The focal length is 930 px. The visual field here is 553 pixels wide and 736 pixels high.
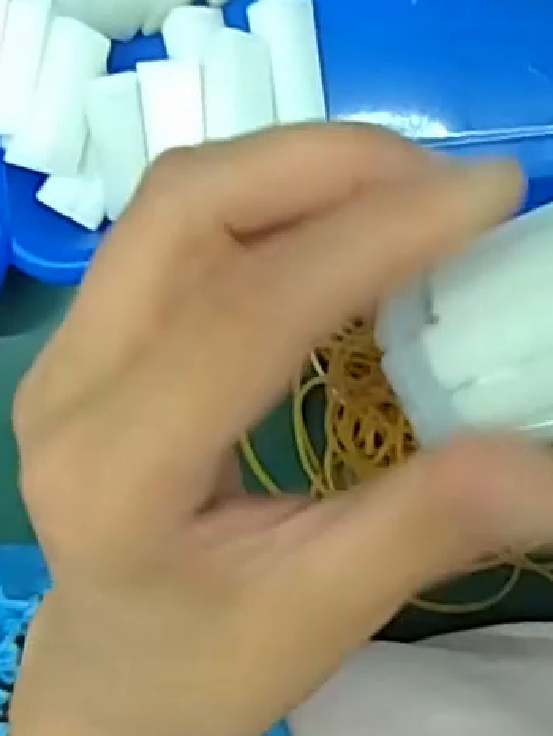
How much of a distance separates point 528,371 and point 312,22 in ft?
0.582

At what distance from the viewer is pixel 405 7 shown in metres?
0.283

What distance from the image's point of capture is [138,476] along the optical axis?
5.62 inches

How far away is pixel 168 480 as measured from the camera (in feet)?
0.473

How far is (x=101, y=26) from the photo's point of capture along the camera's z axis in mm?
284

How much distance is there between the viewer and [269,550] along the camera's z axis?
161mm

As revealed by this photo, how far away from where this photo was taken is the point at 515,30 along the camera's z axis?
27.8 centimetres

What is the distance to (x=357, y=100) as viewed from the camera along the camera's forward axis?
292 mm

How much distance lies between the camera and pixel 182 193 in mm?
146

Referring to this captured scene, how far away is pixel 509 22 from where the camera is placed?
278 millimetres

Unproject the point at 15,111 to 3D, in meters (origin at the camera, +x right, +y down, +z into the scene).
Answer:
(-0.076, -0.076, 0.274)

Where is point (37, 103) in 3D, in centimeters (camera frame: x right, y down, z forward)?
(-7.0, -7.9, 27.5)

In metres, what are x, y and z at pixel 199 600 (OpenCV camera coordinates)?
(-0.012, 0.038, 0.160)
